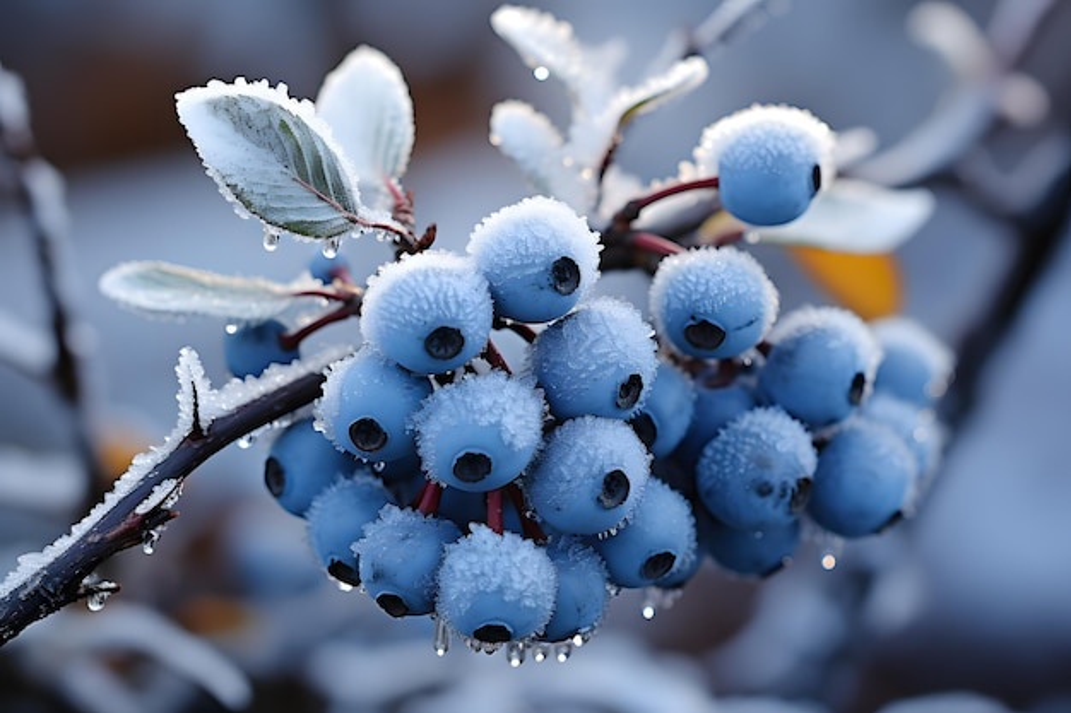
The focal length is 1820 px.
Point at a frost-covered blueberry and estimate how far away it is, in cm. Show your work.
Position in the image: (767, 161)
Opposite edges: (698, 164), (832, 159)
Span in pixels = √((832 − 698)² + (164 − 159)²) = 134 px
Physical span ≈ 1.3 cm
Distance from the camera = focal length × physical span / span in pixels = 1820 × 1.3 / 134 = 17.7 cm
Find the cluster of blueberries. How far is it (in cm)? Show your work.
Position in the image: (591, 424)
Opposite edges: (267, 460), (940, 394)
Span in pixels = √((940 − 267)² + (460 − 394)²) = 676 px
Physical span ≈ 6.1 cm
Distance from the camera = focal length × physical span / span in pixels = 1820 × 6.1 / 676 = 16.4 cm
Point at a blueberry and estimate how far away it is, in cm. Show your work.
Position in the image: (536, 259)
Opposite edges: (479, 224), (587, 289)
Span in pixels = √((587 − 479)² + (289 − 224)²) = 126 px
Physical span ≈ 1.1 cm
Distance from the camera = focal length × physical span / span in pixels = 1820 × 1.1 / 126 = 15.9 cm
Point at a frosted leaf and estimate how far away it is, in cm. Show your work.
Position in the image: (195, 291)
Opposite edges: (100, 282), (298, 298)
Span in pixels = √((298 − 100)² + (298 − 282)²) = 199 px
Physical span ≈ 1.9 cm
Distance from the camera = focal length × physical span / span in pixels = 1820 × 1.9 / 199 = 17.4 cm
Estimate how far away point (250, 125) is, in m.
0.158
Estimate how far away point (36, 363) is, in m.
0.248
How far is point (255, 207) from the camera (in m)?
0.158
